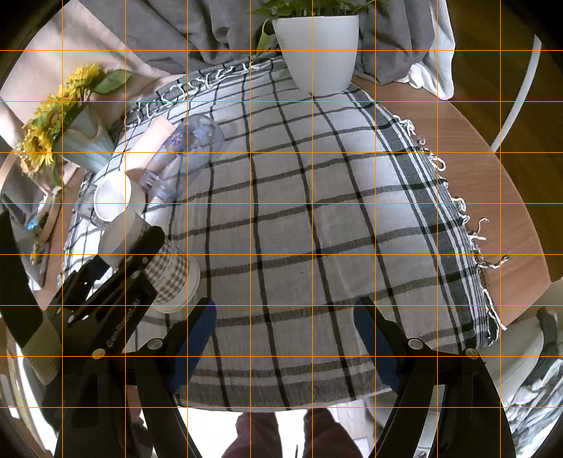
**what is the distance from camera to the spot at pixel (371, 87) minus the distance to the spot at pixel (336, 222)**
The gap is 96 millimetres.

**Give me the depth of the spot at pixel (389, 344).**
70 millimetres or so.

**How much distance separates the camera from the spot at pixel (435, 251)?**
Approximately 182 millimetres.

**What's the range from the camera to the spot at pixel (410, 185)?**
It's 213 millimetres away.

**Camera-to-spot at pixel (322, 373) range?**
Somewhere near 161 millimetres.

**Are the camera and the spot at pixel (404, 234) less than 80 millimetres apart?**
No.

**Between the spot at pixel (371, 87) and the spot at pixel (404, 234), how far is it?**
roughly 309 millimetres

